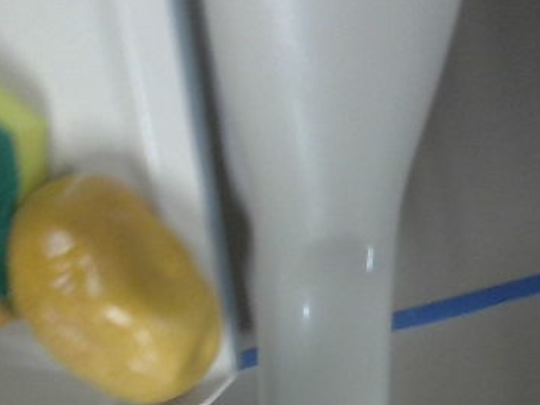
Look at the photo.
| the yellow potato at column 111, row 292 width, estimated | 72 mm |
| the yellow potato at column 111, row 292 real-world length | 106 mm |
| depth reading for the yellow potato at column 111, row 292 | 286 mm |
